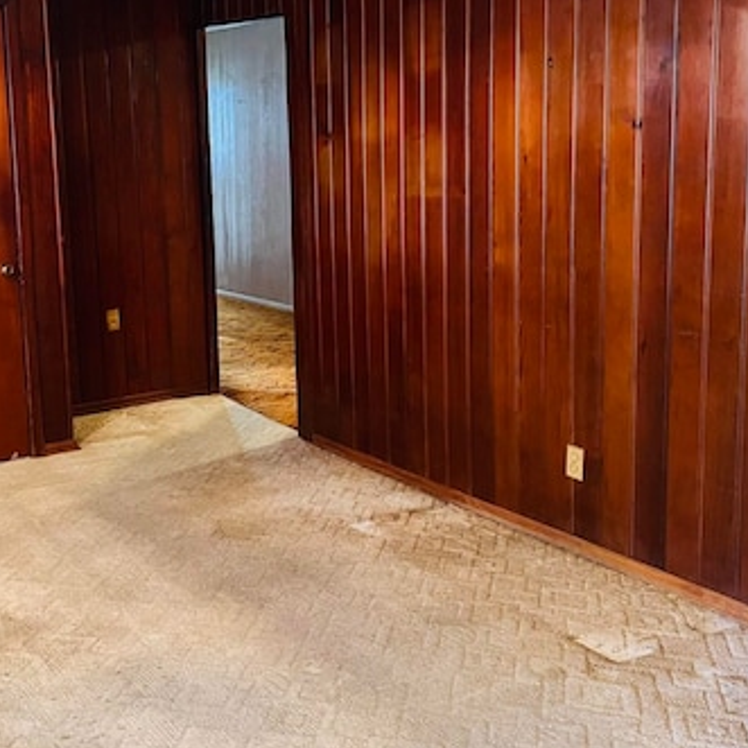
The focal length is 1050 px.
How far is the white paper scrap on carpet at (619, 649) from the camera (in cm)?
285.5
